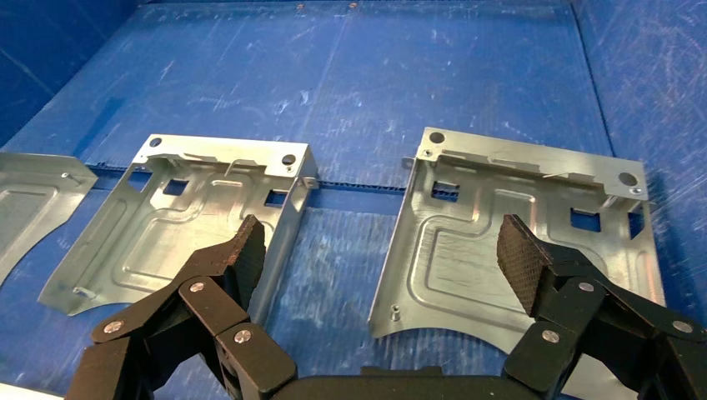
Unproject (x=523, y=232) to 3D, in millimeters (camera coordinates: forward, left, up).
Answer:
(131, -61, -11)

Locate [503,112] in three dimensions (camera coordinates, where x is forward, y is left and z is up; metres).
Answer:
(0.242, -0.098, 0.061)

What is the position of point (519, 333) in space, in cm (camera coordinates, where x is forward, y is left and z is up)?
(16.2, -7.3, -5.8)

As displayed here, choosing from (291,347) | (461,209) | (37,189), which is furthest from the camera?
(37,189)

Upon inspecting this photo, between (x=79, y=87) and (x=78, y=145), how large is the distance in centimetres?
8.3

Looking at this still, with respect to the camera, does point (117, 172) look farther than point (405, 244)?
Yes

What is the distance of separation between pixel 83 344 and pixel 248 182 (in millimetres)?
119

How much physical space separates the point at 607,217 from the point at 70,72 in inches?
17.22

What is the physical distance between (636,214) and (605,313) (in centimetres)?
11.6

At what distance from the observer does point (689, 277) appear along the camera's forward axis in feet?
0.50

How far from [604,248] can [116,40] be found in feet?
1.48

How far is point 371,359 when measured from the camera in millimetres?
163

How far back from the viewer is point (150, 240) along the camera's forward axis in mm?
212

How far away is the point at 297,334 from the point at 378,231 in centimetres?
6.8

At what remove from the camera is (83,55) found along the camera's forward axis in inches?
13.50

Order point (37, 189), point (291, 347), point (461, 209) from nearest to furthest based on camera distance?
point (291, 347) → point (461, 209) → point (37, 189)

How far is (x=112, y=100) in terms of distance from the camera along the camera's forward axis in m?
0.30

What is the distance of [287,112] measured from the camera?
0.873ft

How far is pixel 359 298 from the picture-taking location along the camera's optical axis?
17.9cm

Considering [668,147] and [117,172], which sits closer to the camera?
[668,147]

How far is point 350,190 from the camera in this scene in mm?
218

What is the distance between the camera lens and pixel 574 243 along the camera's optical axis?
0.18m

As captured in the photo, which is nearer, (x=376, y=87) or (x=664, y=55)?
(x=664, y=55)
